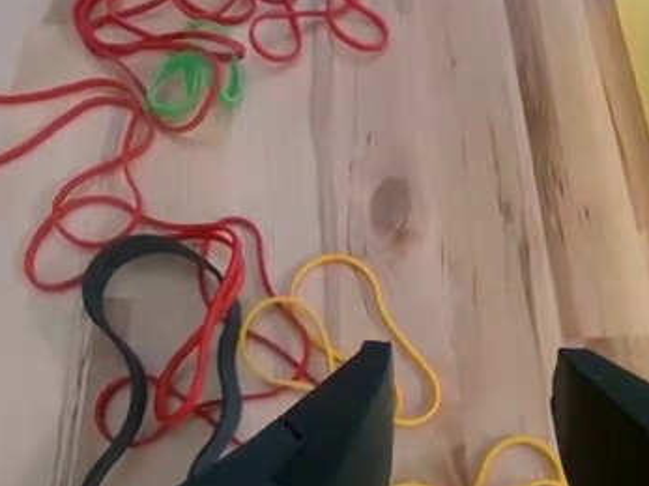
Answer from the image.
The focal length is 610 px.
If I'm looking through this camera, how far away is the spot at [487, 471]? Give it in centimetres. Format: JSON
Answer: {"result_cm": 21}
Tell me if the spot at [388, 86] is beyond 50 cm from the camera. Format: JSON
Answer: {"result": false}
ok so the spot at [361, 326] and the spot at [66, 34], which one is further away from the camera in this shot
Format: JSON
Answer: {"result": "spot at [66, 34]"}
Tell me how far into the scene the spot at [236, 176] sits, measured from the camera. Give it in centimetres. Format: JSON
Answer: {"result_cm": 25}
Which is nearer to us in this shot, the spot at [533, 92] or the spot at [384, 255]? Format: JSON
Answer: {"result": "spot at [384, 255]"}
